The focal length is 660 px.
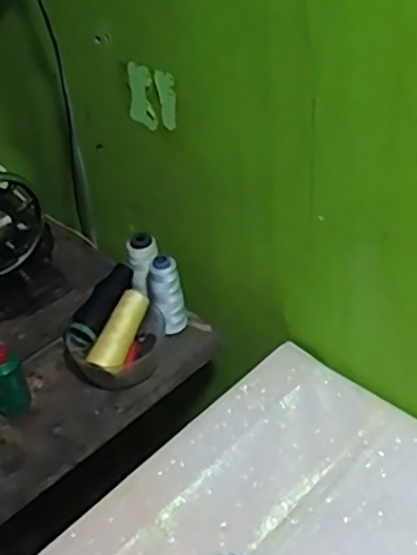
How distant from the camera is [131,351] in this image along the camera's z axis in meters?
0.806

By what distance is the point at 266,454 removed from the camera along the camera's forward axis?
72.4 centimetres

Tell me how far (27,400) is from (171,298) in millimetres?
215

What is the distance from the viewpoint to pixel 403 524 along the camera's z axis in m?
0.660

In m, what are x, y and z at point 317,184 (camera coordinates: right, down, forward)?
(0.115, -0.098, 0.685)

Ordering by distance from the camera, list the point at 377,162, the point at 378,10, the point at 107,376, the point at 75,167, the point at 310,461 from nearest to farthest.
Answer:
the point at 378,10 < the point at 377,162 < the point at 310,461 < the point at 107,376 < the point at 75,167

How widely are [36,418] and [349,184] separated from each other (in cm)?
45.8

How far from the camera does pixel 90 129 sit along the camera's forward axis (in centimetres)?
96.7

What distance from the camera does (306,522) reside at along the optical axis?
2.212 ft

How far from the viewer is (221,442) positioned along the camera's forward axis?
736mm

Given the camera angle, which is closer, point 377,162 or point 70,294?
point 377,162

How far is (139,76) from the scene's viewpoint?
31.91 inches

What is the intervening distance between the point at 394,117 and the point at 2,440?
1.832 ft

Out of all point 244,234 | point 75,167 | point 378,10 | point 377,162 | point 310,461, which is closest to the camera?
point 378,10

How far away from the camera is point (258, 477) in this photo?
2.320 ft

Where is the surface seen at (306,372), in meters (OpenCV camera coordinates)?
(0.119, 0.114, 0.806)

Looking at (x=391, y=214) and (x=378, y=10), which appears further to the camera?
(x=391, y=214)

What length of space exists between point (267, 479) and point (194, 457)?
8.2 cm

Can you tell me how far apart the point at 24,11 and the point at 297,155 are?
50.8cm

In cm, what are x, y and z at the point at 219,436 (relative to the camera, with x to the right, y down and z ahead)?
(1.2, 17.5, 74.2)

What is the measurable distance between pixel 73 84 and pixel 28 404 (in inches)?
17.19

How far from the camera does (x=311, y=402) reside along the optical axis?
0.770m
